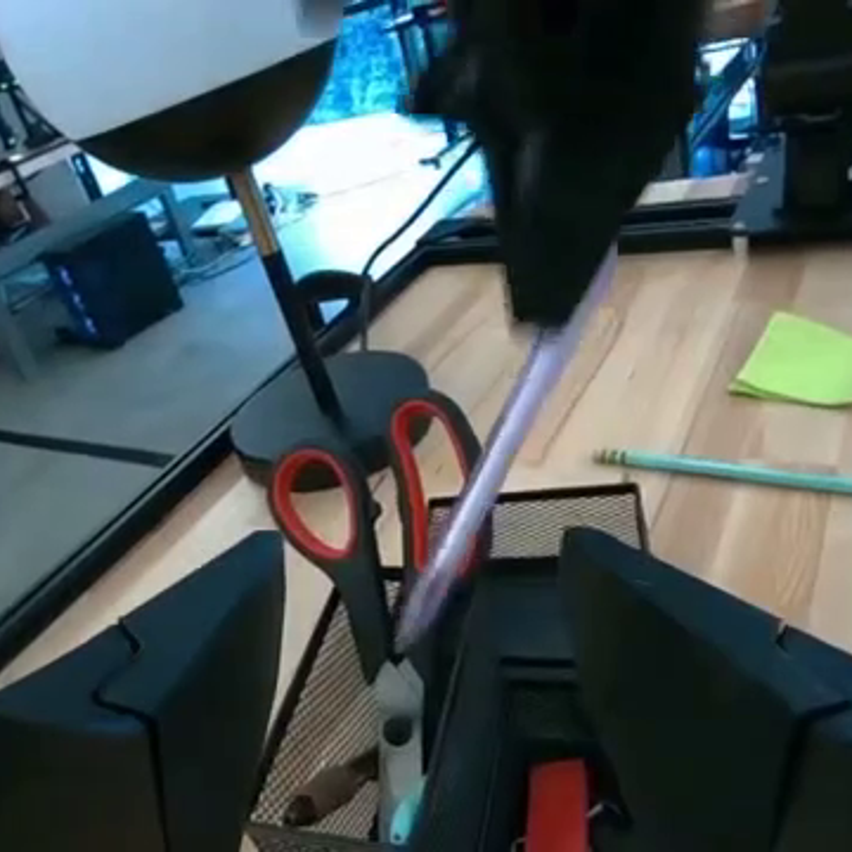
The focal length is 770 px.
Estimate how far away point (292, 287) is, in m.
0.523
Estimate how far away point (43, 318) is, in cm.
376.1
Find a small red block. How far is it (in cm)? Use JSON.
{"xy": [557, 794], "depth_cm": 27.7}
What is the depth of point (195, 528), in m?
0.522
